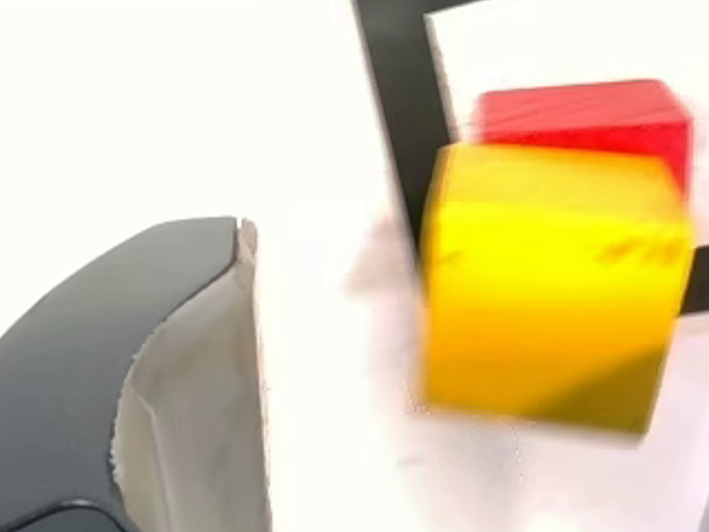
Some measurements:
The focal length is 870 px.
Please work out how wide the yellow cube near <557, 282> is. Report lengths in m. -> Close to 0.040 m.
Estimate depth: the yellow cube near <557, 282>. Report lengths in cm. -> Estimated at 14.1 cm.
